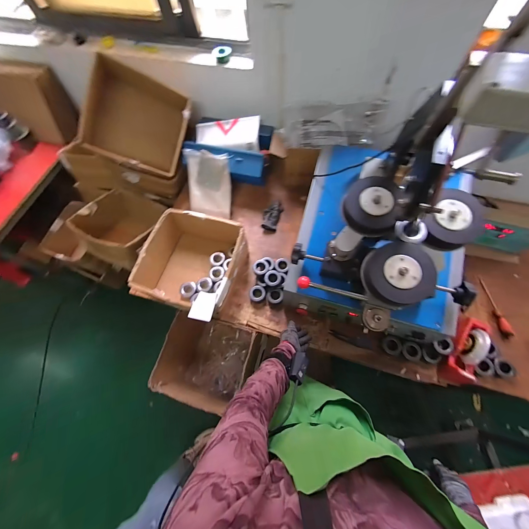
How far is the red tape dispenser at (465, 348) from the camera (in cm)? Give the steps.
Endpoints: (479, 320), (453, 383)
True size ≈ 21.9 cm
Apparent size = √((479 - 453)² + (383 - 320)²) = 68 px
Focal length ≈ 240 px
Depth = focal length · true size / apparent size = 240 · 21.9 / 68 = 77.3 cm
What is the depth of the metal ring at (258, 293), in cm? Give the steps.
Endpoints: (257, 285), (257, 303)
True size ≈ 7.2 cm
Apparent size = 303 - 285 = 18 px
Depth = focal length · true size / apparent size = 240 · 7.2 / 18 = 96.0 cm
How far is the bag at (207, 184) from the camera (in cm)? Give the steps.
Endpoints: (205, 150), (213, 216)
True size ≈ 28.6 cm
Apparent size = √((213 - 205)² + (216 - 150)²) = 66 px
Depth = focal length · true size / apparent size = 240 · 28.6 / 66 = 104.0 cm
